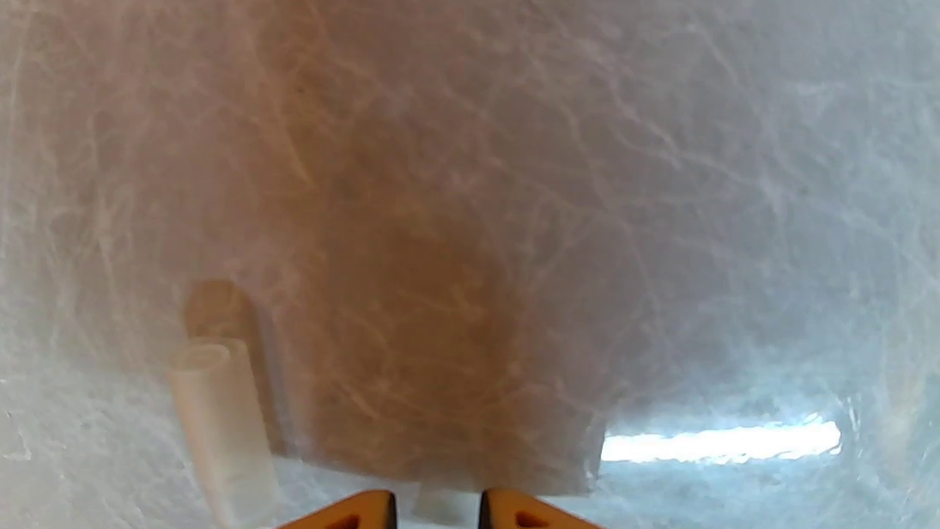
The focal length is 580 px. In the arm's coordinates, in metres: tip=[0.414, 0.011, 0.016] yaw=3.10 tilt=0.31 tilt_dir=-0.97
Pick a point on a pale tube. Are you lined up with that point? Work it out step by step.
Pale tube: at (211, 377)
Going straight down, the gripper lands at: (398, 461)
Error right in the image ≈ -0.030 m
Error up in the image ≈ 0.019 m
Image right, in the arm's axes = (cos(yaw), sin(yaw)) = (cos(3.10), sin(3.10)) = (-0.999, 0.042)
Image up, in the arm's axes = (-sin(yaw), cos(yaw)) = (-0.042, -0.999)
Move = error right * image right + error up * image up = -0.030 * (-0.999, 0.042) + 0.019 * (-0.042, -0.999) = (0.029, -0.020) m
Target = tip + move = (0.414, 0.011) + (0.029, -0.020) = (0.443, -0.009) m
Distance to move = sqrt(0.029^2 + (-0.020)^2) = 0.035 m
Lined up (within 0.02 m)? 0.035 >= 0.02, so no
